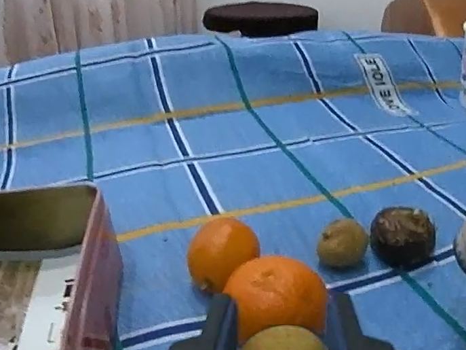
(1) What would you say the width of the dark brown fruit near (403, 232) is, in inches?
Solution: About 1.5 inches across.
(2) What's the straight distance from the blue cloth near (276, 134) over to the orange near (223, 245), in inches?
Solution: It comes to 7.1 inches.
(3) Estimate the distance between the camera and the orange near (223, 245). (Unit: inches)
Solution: I'd say 7.8 inches.
